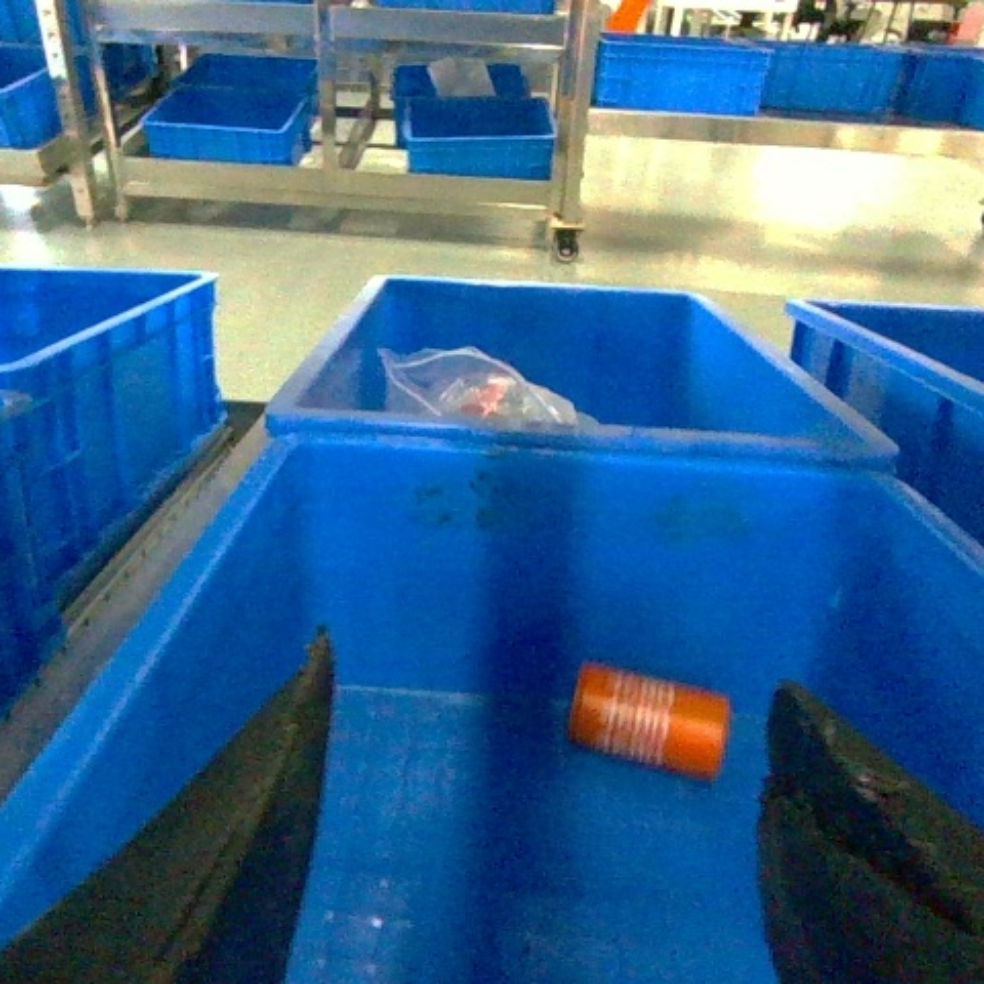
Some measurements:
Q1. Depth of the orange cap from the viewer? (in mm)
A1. 410mm

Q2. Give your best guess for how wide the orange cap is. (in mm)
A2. 43mm

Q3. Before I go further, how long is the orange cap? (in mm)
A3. 76mm

